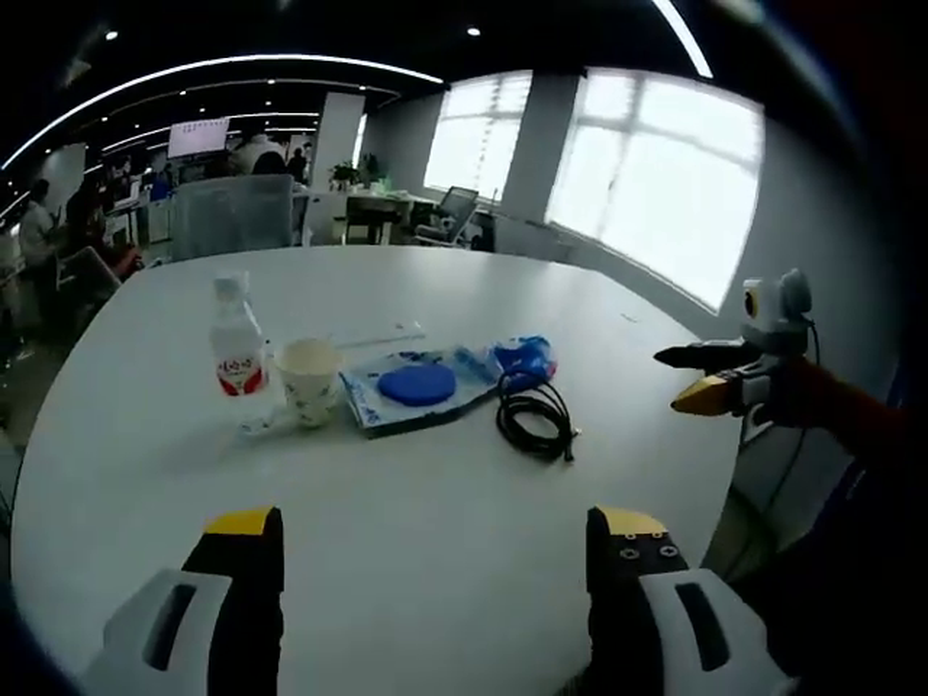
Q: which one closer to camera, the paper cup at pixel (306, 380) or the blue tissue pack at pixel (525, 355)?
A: the paper cup
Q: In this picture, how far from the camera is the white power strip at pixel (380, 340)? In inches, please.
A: approx. 19.0 inches
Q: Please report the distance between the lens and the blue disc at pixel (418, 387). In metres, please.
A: approx. 0.391 metres
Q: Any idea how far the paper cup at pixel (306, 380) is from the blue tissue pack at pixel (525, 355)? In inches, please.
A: approx. 12.7 inches
